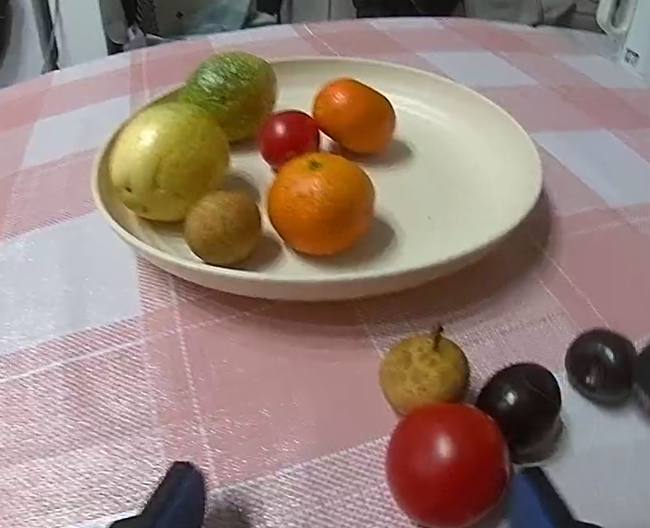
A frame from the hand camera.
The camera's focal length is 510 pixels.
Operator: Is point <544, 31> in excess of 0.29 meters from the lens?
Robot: yes
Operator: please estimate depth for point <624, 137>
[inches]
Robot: 14.0 inches
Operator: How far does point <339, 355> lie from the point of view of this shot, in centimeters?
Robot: 19.1 centimeters
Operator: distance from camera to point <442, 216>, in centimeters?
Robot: 25.1 centimeters
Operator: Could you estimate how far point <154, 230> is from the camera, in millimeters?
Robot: 239 millimeters
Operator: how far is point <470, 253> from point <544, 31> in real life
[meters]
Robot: 0.579 meters
